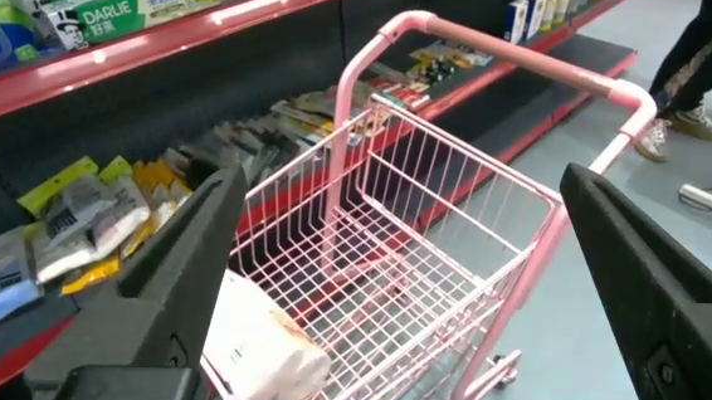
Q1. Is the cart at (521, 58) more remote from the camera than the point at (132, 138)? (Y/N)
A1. N

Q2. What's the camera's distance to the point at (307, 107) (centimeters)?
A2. It's 109.6 centimeters away.

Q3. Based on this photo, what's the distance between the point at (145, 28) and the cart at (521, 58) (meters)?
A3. approx 0.542 meters

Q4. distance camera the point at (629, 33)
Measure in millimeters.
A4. Close to 2434 millimeters.

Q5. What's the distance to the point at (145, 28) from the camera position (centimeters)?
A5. It's about 59.0 centimeters away.

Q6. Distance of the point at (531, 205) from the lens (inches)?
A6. The point at (531, 205) sits about 62.3 inches away.

